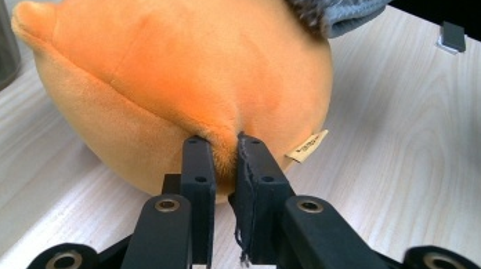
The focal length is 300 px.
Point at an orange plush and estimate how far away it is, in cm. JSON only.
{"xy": [177, 58], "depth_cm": 9.4}
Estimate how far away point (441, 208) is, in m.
0.186
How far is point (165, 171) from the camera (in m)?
0.108
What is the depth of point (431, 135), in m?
0.222
